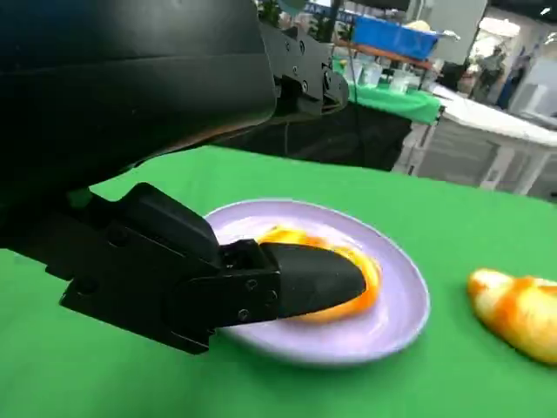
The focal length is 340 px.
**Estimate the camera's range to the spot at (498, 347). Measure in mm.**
It's about 272 millimetres away.

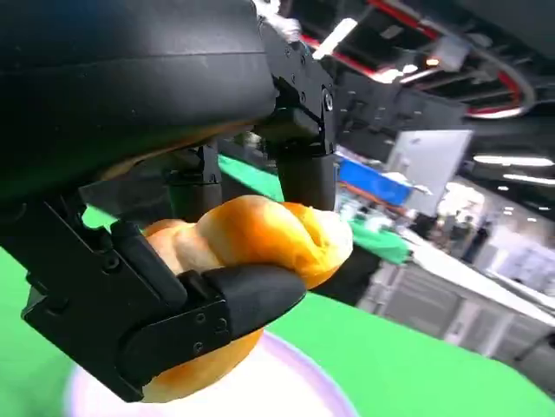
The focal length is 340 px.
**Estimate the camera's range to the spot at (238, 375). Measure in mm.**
It's about 277 millimetres away.

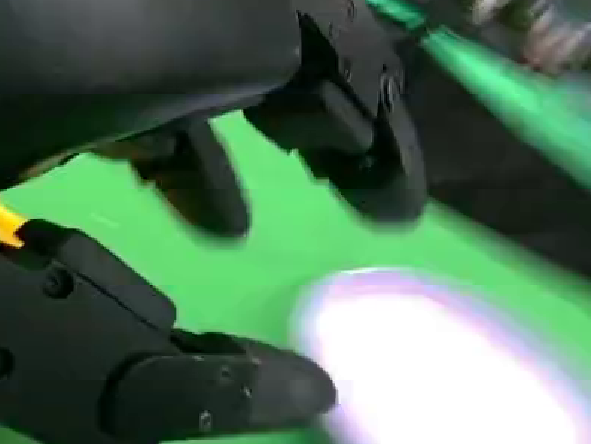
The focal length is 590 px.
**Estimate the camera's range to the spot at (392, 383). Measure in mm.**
It's about 285 millimetres away.

